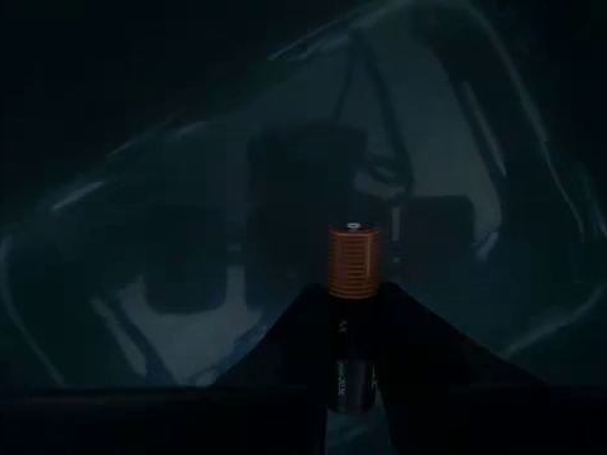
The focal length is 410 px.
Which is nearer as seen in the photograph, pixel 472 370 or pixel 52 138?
pixel 472 370

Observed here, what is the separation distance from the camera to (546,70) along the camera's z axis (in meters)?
0.115

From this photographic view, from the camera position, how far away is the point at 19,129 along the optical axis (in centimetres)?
11.7

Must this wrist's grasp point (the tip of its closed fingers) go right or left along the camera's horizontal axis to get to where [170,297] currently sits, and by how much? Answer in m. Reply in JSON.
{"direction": "left", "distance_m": 0.053}

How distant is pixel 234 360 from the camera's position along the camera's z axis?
0.129m

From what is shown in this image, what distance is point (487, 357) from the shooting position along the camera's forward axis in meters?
0.066

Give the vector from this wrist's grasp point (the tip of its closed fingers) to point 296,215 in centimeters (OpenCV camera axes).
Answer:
(-1.4, -2.4, 1.3)

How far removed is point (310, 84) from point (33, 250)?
95 mm

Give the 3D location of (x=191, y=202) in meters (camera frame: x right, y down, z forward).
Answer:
(-0.033, -0.007, 0.121)

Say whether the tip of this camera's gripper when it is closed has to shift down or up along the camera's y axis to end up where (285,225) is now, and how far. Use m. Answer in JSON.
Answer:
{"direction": "up", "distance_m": 0.021}

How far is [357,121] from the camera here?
0.117m

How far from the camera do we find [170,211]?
12.2 cm

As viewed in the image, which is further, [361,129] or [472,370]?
[361,129]

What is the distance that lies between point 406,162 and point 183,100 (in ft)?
0.217

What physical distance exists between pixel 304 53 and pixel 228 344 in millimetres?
89

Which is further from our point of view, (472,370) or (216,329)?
(216,329)

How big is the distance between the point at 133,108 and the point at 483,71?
0.100m

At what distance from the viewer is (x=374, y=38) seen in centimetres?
11.4

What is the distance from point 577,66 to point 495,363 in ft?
0.319

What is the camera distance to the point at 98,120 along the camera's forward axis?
4.60 inches

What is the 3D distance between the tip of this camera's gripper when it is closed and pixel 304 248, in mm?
23

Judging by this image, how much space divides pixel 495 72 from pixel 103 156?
11.5 cm

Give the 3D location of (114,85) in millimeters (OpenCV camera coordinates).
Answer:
(-53, -40, 115)

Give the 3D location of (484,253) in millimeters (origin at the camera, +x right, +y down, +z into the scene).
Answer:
(56, 8, 124)

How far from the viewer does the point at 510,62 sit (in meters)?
0.115
